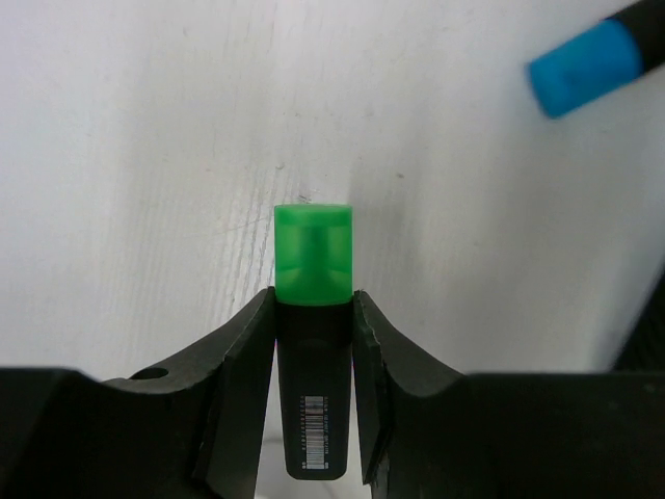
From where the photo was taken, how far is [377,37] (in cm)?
19.6

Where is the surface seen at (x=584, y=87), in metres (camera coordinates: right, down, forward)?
(0.106, -0.070, 0.169)

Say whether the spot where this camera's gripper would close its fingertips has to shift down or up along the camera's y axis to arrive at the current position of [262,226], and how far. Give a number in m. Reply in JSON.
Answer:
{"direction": "up", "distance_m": 0.032}

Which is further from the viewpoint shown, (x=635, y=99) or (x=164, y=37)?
(x=164, y=37)

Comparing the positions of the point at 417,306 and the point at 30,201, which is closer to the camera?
the point at 417,306

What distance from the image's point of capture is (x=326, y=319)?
0.135 meters

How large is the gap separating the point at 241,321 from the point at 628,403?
93 millimetres

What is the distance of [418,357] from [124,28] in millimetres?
230

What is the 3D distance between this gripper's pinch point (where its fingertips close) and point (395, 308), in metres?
0.065

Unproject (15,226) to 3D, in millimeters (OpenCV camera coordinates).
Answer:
(-182, -17, 230)

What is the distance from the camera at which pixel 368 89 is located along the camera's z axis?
19.8cm

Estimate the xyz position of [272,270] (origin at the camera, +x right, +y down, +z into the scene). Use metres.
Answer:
(-0.031, 0.008, 0.211)

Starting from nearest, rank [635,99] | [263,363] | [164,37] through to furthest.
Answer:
[263,363]
[635,99]
[164,37]

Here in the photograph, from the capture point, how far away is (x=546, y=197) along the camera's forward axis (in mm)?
189

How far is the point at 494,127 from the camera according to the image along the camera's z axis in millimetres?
190

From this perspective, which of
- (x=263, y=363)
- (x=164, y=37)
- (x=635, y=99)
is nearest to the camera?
(x=263, y=363)

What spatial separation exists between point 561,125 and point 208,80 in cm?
17.4

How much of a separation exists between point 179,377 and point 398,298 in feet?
0.468

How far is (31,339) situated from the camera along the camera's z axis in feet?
0.763

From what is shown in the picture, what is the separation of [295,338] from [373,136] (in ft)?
0.364

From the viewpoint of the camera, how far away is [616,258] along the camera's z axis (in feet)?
0.611

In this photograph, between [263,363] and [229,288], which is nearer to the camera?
[263,363]

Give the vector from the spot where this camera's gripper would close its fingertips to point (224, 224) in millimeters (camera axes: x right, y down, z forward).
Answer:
(-50, -33, 62)

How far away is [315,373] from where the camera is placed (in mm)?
138

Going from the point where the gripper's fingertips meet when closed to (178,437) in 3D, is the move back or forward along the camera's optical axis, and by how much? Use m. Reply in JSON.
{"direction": "back", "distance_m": 0.096}

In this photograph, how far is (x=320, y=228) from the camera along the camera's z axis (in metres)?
0.133

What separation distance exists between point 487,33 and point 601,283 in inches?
5.03
